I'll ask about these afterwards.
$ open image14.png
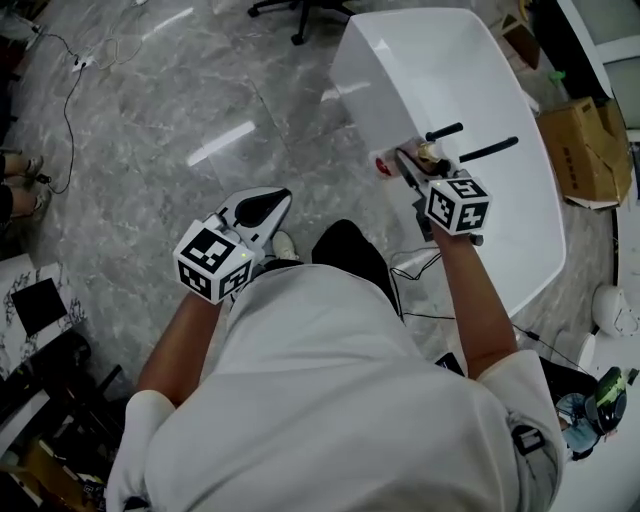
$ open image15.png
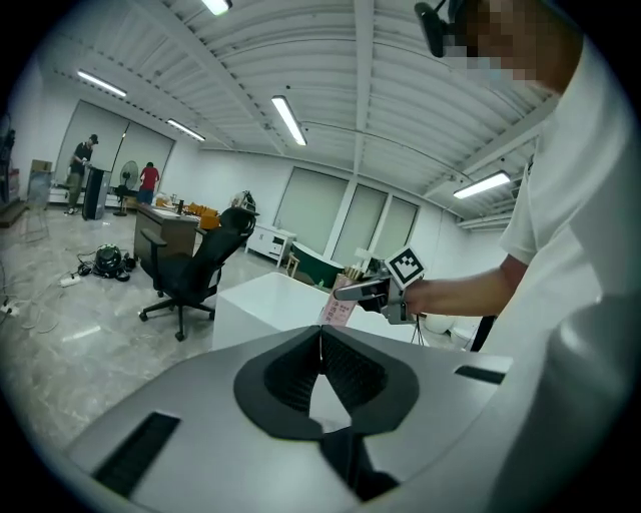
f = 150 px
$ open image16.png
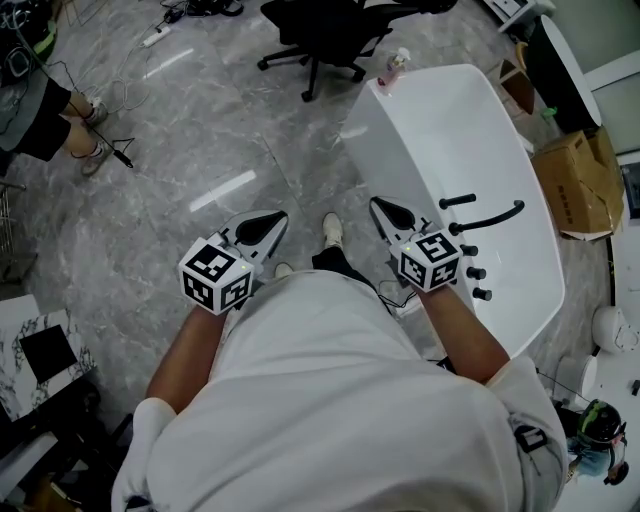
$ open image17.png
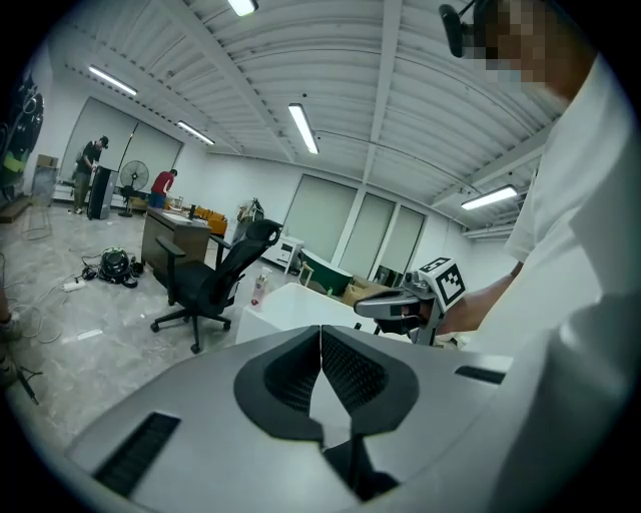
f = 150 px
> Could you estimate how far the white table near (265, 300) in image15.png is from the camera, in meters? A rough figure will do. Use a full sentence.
Measured from the camera, the white table near (265, 300) in image15.png is 0.9 metres away.
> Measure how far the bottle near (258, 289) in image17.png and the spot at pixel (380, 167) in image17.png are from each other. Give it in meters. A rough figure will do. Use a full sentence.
The direct distance between the bottle near (258, 289) in image17.png and the spot at pixel (380, 167) in image17.png works out to 3.3 metres.
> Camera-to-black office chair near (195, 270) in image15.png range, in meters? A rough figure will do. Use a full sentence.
Measured from the camera, the black office chair near (195, 270) in image15.png is 0.8 metres away.
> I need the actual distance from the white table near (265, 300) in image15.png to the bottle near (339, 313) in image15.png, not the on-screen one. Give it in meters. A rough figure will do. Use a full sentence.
The Euclidean distance from the white table near (265, 300) in image15.png to the bottle near (339, 313) in image15.png measures 0.7 metres.
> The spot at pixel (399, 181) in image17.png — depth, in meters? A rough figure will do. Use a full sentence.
The spot at pixel (399, 181) in image17.png appears at a camera distance of 3.1 metres.
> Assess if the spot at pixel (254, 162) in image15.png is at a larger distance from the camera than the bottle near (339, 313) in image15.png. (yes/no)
yes
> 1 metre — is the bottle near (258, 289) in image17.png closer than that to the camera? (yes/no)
yes
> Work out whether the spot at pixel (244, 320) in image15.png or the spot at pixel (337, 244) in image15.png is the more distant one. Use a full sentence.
In terms of distance to the camera, between the spot at pixel (244, 320) in image15.png and the spot at pixel (337, 244) in image15.png the larger belongs to the spot at pixel (337, 244) in image15.png.
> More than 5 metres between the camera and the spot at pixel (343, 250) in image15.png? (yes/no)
no
